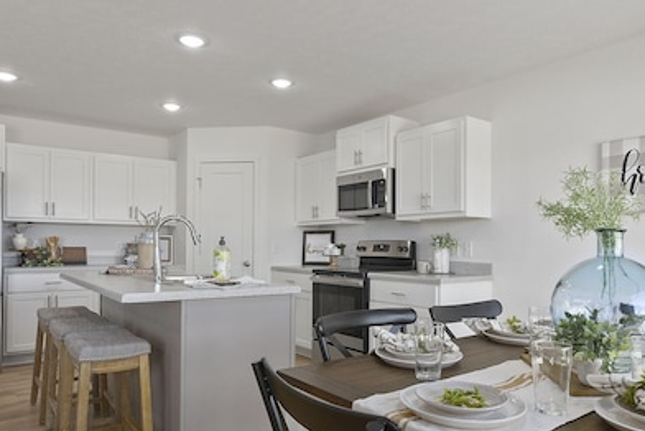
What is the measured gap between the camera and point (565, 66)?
3.36 m

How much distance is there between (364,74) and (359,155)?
97 centimetres

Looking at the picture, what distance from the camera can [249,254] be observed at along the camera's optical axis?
17.9ft

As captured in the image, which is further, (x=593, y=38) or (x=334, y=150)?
(x=334, y=150)

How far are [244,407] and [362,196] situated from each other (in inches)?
96.0

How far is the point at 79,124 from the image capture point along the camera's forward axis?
5.48m

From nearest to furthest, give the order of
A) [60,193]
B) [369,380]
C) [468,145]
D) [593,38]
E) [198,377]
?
[369,380], [198,377], [593,38], [468,145], [60,193]

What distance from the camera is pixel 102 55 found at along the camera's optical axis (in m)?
3.51

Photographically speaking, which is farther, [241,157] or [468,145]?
[241,157]

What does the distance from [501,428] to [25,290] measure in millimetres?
4892

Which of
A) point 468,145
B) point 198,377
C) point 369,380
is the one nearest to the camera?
point 369,380

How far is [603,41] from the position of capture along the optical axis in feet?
10.0

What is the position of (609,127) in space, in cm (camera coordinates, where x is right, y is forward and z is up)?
(185, 310, 56)

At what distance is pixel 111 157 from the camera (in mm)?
5411

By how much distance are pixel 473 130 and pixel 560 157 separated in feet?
2.19

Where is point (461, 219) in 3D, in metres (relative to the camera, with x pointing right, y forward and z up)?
(1.15, 4.01, -0.04)

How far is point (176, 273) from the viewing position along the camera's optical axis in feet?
11.4

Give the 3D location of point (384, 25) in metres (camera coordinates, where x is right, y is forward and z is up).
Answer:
(0.37, 2.93, 1.10)

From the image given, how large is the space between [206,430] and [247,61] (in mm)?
2434

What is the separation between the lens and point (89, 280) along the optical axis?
2.94 meters

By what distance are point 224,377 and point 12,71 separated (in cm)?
294

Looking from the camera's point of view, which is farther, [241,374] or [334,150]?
[334,150]

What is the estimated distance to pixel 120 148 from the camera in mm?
5811
